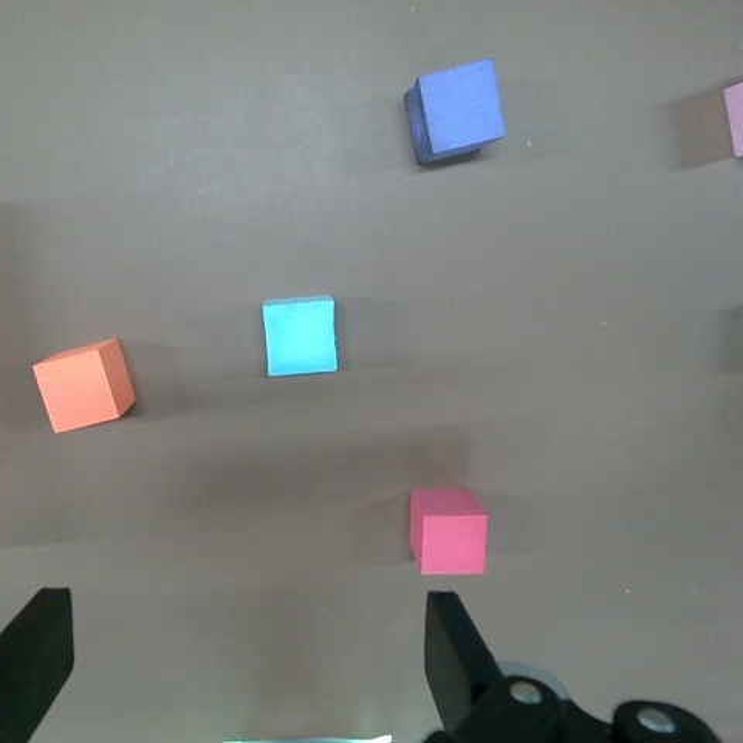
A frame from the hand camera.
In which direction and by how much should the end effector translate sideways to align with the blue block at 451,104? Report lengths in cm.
right 13.5cm
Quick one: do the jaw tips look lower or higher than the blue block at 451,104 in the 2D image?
lower
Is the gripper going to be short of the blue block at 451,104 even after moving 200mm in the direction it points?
yes
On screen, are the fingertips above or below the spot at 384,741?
above
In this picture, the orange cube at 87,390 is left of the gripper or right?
left
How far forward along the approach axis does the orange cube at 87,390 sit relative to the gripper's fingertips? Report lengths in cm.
35.0cm
